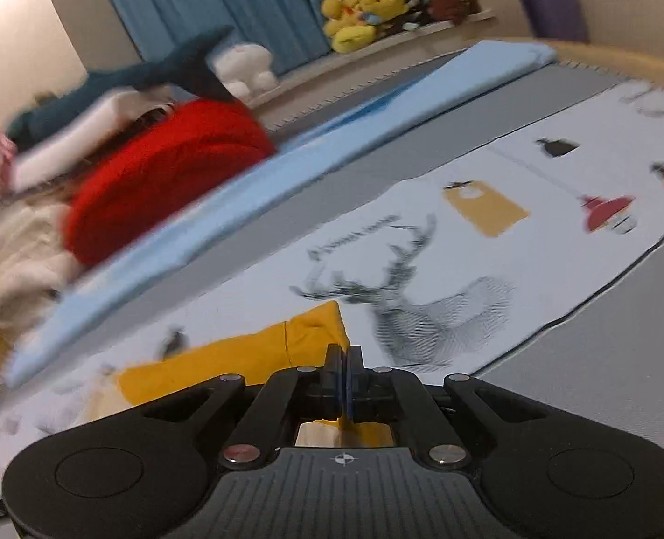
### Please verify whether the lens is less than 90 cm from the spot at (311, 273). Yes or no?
yes

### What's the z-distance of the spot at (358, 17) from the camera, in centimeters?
Approximately 103.7 cm.

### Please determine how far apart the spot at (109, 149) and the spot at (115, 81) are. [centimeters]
21.0 cm or so.

